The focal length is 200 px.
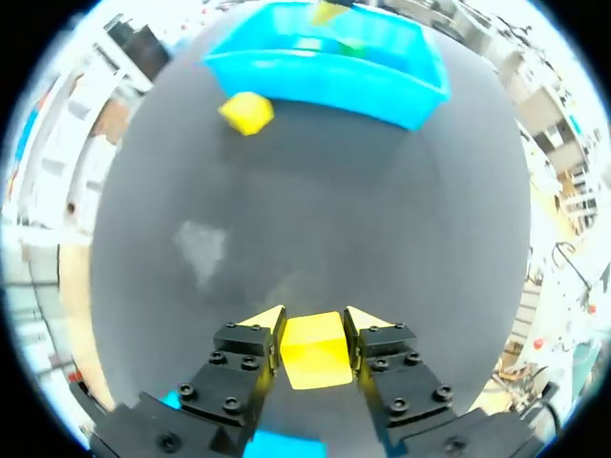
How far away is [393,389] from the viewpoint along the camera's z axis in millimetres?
46

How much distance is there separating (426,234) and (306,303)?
0.131 m

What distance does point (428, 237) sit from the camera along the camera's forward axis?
175mm

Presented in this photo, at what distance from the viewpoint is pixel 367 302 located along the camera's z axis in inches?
6.72

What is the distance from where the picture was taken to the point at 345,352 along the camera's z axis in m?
0.087

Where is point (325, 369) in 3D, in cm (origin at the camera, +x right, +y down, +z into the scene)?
(0.5, 7.1, 8.8)

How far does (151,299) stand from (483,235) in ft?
1.311

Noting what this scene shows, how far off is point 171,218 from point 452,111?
1.236 ft

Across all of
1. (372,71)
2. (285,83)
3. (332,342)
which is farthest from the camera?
(285,83)

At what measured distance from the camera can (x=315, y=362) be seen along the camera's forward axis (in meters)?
0.087

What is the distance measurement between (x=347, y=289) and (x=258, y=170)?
0.452ft

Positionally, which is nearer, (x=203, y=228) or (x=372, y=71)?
(x=372, y=71)

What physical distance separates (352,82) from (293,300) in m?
0.201

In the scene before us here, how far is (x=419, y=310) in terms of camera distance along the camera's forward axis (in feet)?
0.556

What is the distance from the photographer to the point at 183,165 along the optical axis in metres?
0.181

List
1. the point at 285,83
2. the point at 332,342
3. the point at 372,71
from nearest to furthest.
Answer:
the point at 332,342
the point at 372,71
the point at 285,83

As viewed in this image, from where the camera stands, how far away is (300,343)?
0.087m

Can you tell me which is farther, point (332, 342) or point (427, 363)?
point (427, 363)

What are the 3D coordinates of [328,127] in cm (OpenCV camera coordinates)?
(1.4, -10.8, 18.4)

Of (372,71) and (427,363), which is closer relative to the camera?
(372,71)

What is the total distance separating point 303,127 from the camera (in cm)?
18.4

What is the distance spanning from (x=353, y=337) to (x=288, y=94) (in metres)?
0.218

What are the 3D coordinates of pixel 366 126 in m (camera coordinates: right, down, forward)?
(0.054, -0.112, 0.184)
